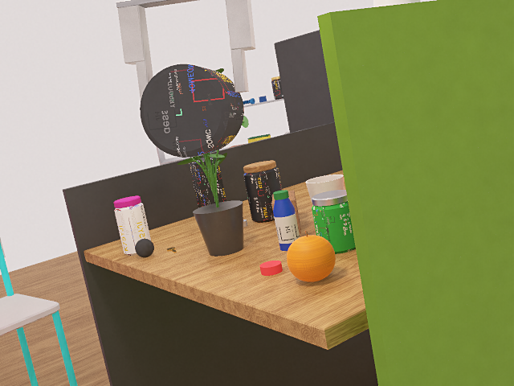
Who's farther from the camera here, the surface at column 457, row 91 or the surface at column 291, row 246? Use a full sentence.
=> As for the surface at column 457, row 91 and the surface at column 291, row 246, the farther away is the surface at column 291, row 246.
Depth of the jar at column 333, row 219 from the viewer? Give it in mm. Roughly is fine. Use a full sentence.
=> The jar at column 333, row 219 appears at a camera distance of 1095 mm.
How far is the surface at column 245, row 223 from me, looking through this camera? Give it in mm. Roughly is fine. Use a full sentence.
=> The surface at column 245, row 223 sits 1484 mm from the camera.
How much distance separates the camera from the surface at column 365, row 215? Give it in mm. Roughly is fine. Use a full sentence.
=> The surface at column 365, row 215 is at a depth of 664 mm.
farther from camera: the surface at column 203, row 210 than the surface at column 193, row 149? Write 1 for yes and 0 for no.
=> 1
